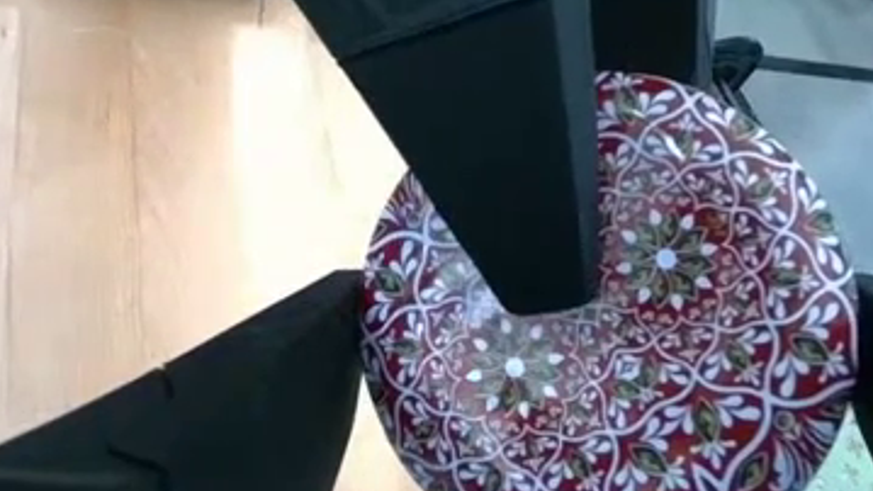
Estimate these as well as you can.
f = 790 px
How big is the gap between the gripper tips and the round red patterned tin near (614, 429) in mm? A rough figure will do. 21
